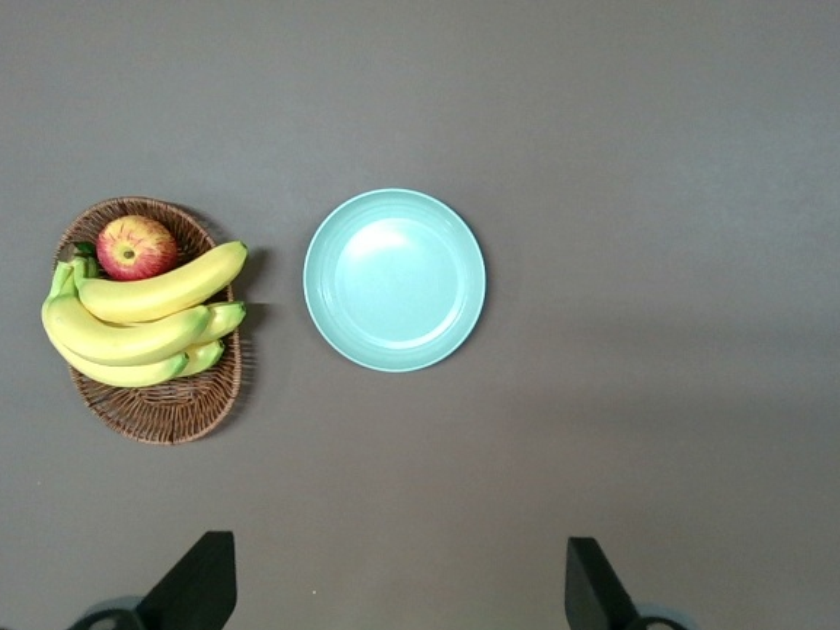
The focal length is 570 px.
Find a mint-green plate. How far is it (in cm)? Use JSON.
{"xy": [395, 282], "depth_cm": 63.2}
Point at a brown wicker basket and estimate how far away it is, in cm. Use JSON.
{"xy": [178, 411], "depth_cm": 66.5}
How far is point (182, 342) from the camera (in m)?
0.567
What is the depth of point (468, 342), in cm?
64.6
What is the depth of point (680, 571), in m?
0.689
